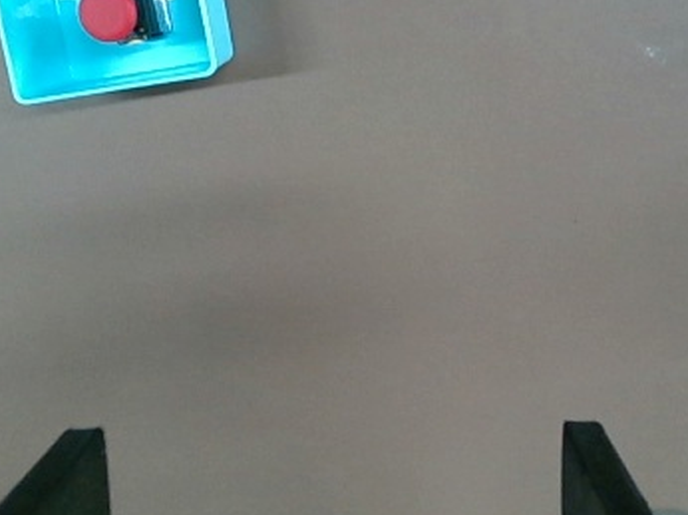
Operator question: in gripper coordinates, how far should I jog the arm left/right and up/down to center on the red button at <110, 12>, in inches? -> 6.8 inches left, 4.8 inches up
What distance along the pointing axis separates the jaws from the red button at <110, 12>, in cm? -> approx. 34.9 centimeters
